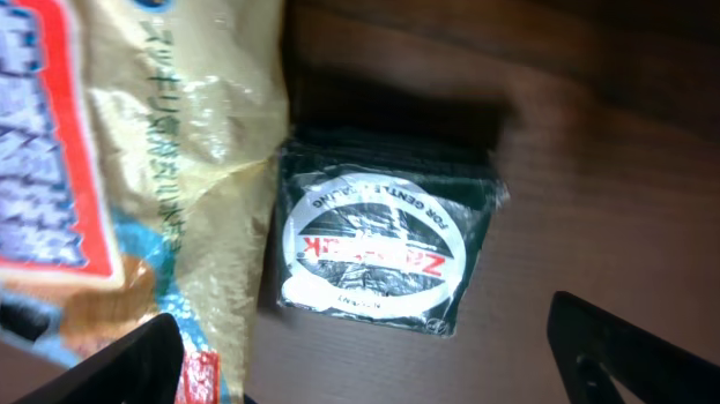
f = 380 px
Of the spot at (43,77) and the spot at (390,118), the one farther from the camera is the spot at (390,118).
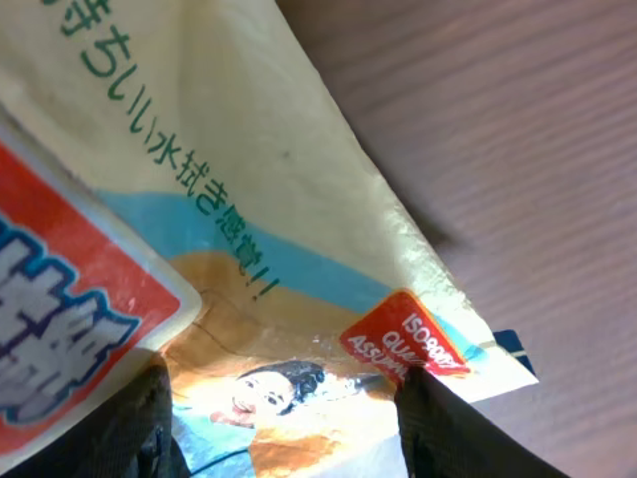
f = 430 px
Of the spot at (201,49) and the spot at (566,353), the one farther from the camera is the spot at (566,353).
